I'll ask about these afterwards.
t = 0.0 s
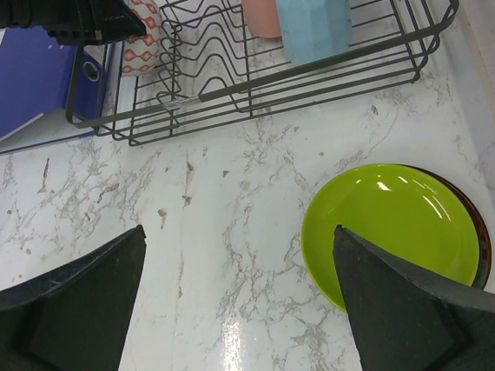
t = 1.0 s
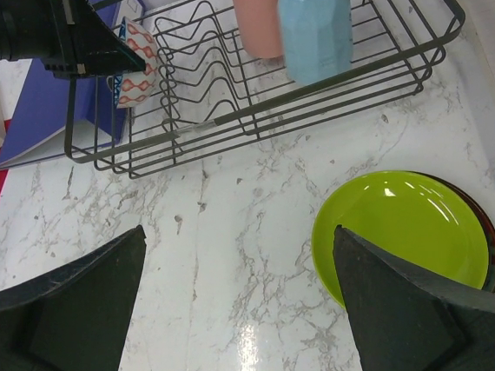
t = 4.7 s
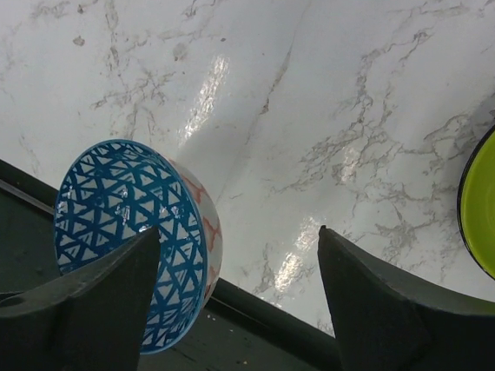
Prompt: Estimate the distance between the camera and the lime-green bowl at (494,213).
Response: Around 250 millimetres.

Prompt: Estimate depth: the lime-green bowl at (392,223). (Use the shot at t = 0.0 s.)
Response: About 331 millimetres from the camera.

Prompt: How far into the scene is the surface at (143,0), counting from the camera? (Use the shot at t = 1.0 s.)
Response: Roughly 652 millimetres from the viewpoint.

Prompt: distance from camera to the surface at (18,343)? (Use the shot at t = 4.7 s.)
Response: About 55 millimetres from the camera.

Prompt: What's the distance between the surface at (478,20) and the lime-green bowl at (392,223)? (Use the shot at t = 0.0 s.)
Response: That's roughly 214 millimetres.

